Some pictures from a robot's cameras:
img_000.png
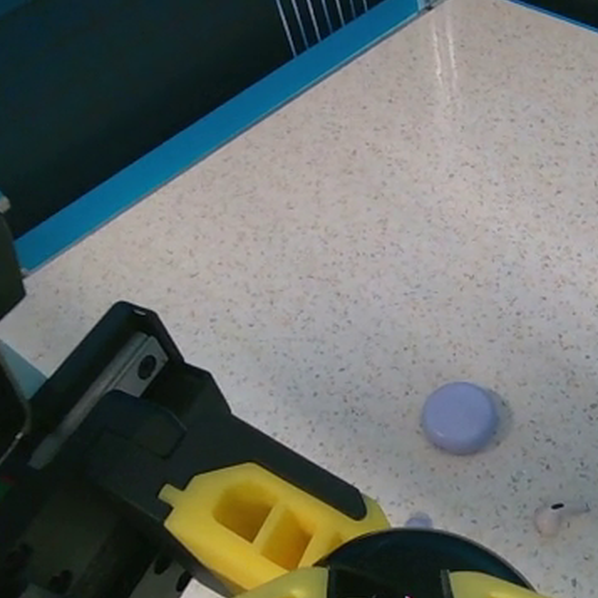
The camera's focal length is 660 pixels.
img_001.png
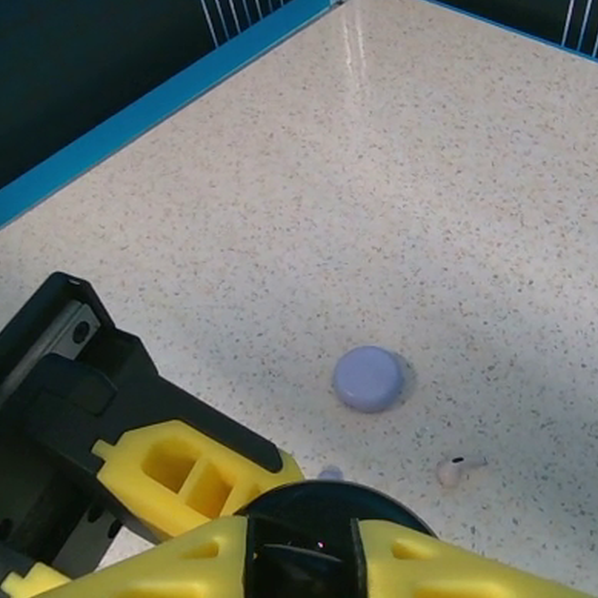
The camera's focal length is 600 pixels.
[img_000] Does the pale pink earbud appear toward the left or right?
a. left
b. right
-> b
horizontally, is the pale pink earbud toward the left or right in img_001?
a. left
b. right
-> b
